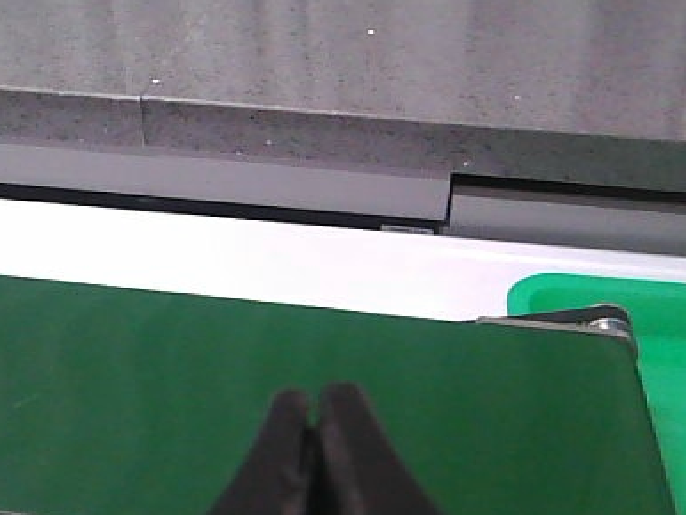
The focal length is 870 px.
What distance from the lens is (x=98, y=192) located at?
0.66 metres

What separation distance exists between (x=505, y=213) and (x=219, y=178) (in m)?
0.21

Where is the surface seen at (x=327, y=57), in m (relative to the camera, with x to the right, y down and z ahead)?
(-0.012, -0.157, 0.679)

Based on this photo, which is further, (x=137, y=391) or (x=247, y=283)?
(x=247, y=283)

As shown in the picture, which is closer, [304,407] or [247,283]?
[304,407]

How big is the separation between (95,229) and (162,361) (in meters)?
0.24

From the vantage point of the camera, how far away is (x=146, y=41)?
2.265ft

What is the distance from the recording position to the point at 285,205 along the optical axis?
0.65 meters

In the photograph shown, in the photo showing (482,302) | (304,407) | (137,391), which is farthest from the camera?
(482,302)

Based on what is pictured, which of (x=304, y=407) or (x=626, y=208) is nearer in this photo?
(x=304, y=407)

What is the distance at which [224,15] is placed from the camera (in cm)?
75.1

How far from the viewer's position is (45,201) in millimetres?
663

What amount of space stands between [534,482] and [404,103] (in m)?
0.32

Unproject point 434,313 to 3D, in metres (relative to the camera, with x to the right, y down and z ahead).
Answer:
(0.059, 0.036, 0.568)

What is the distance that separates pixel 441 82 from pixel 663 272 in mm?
206

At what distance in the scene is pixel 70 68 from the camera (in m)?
0.64

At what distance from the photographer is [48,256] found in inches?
23.78

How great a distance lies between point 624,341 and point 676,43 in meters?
0.40

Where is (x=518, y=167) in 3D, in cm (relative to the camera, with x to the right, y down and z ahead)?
(12.1, -6.2, 60.8)

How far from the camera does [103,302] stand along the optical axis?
45.2cm

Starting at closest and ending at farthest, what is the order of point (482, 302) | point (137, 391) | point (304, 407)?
point (304, 407), point (137, 391), point (482, 302)

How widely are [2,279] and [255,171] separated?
21.9 cm

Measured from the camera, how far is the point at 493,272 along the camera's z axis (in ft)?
2.00
